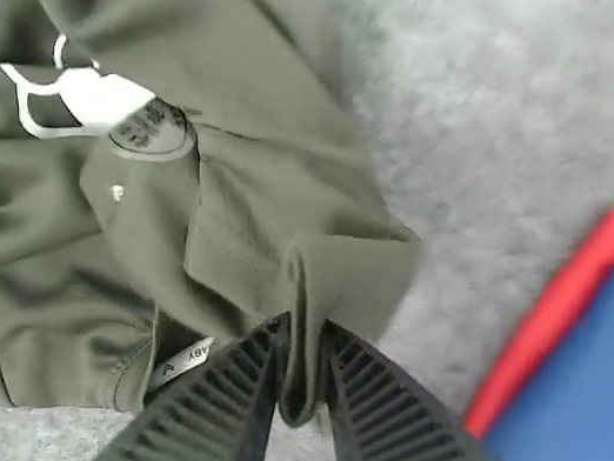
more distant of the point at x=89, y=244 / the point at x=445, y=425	point at x=89, y=244
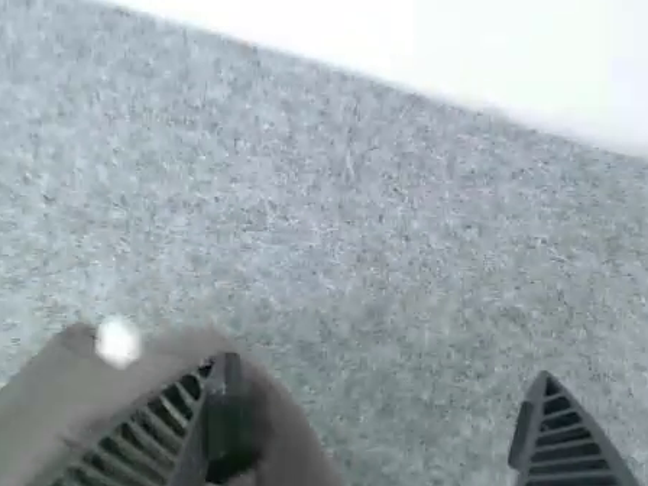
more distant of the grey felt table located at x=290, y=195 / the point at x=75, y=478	grey felt table located at x=290, y=195
